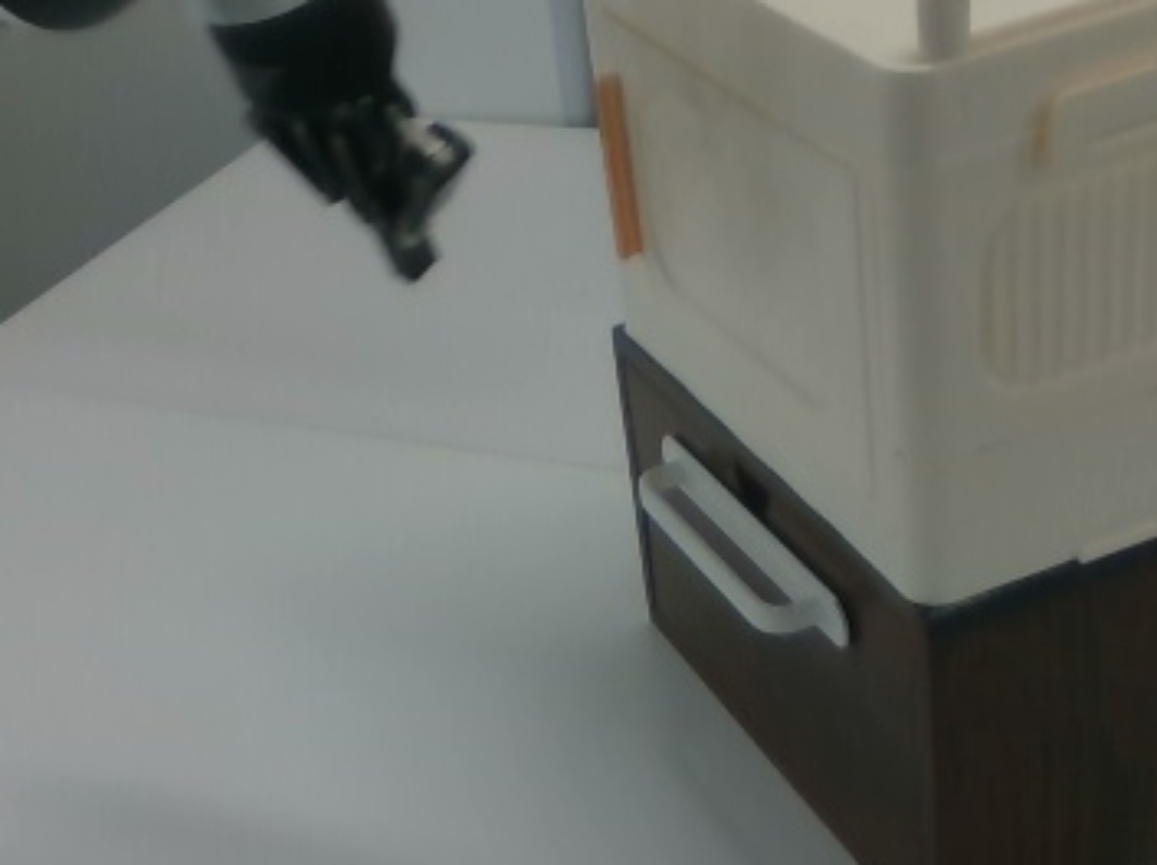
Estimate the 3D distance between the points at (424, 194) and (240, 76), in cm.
9.4
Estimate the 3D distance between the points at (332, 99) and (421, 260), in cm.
12.1
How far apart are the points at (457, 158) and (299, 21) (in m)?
0.09
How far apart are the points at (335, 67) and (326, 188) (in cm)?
11.0
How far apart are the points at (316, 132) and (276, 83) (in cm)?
5.9
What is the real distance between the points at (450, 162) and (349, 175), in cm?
5.8
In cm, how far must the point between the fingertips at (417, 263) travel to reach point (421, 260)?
2.0
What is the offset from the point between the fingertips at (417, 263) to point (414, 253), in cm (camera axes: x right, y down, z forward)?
0.0, -0.2, -2.1
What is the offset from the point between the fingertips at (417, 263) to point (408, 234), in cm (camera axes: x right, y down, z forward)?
-0.2, -0.9, -3.3
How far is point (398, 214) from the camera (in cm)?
91.1
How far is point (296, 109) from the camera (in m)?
0.84
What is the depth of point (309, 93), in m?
0.84
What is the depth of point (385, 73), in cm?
85.0
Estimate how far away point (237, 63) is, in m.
0.84
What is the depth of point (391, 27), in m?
0.85
